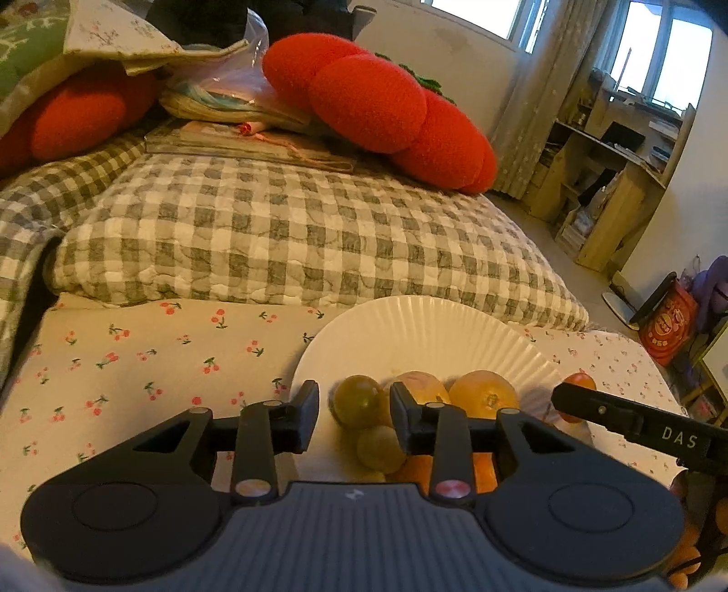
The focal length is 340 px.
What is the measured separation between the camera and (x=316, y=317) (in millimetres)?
263

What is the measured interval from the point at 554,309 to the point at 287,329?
307mm

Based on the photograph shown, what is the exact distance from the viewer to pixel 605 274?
1.653 meters

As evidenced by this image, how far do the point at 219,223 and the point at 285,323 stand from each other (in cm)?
9.3

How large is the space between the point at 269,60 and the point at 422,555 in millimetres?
443

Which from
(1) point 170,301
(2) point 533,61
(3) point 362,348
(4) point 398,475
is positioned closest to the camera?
(4) point 398,475

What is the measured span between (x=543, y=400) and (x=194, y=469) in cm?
24.1

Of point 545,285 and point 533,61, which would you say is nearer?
point 545,285

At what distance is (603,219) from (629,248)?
1.156 feet

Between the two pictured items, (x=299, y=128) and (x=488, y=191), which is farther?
(x=488, y=191)

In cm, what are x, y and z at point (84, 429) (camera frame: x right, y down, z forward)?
(-16.5, 7.2, 15.0)

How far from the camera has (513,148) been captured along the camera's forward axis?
71.89 inches

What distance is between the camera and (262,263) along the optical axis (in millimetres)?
252

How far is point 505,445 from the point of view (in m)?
0.076

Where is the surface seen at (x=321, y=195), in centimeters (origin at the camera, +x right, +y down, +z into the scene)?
(-2.9, -10.5, 29.5)

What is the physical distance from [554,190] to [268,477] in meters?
2.462

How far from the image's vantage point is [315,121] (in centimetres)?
39.8

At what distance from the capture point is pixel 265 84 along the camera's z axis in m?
0.383

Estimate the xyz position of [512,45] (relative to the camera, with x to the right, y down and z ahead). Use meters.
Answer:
(1.062, -1.779, 1.549)

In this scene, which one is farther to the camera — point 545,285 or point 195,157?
point 545,285

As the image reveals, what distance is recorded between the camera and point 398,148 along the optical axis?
1.110ft

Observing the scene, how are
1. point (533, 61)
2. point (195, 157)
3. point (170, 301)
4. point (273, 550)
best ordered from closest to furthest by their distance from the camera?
point (273, 550) → point (170, 301) → point (195, 157) → point (533, 61)

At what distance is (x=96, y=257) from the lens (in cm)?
20.1
